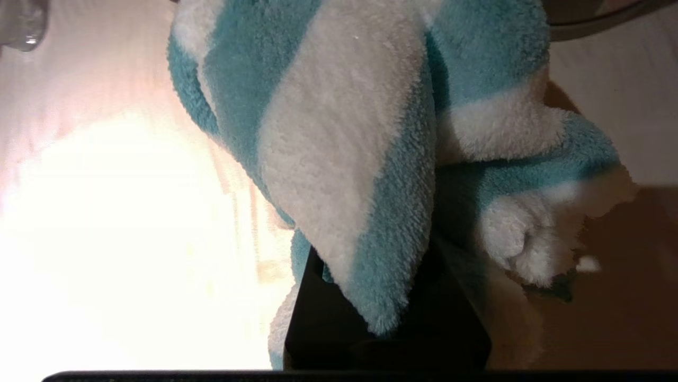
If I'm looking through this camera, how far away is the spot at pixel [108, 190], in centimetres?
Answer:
34.0 cm.
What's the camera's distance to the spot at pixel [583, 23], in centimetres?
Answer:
19.5 cm.
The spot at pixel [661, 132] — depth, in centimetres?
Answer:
18.9 cm.
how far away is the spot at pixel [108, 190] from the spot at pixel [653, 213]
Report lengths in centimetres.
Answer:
43.5 cm.
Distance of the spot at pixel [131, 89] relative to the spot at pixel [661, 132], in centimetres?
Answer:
43.1 cm.
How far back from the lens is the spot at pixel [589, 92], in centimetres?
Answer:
20.3 cm.
